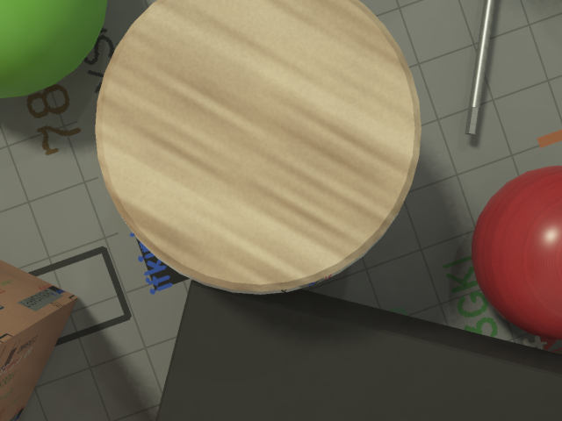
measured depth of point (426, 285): 279 mm
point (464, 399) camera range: 229 mm
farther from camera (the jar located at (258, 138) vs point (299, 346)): Point (299, 346)
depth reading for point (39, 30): 217 mm
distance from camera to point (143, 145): 171 mm
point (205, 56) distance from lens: 171 mm
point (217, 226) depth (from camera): 172 mm
